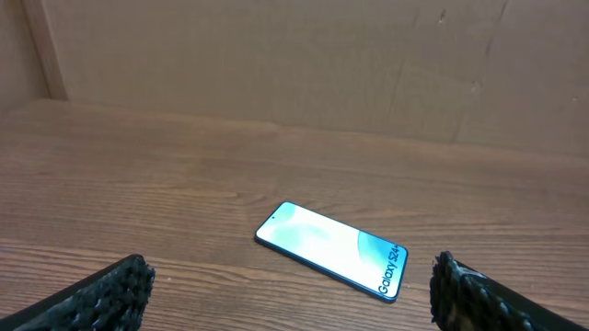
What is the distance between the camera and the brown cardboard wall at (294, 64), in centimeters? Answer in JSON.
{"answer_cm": 57}

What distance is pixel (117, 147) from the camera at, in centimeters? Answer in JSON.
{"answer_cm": 48}

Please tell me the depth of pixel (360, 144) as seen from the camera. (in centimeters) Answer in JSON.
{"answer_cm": 56}

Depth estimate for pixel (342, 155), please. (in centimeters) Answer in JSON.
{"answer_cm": 52}

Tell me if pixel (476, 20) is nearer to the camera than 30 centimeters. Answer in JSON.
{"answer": false}

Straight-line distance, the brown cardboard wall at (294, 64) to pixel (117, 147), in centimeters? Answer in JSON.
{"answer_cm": 34}

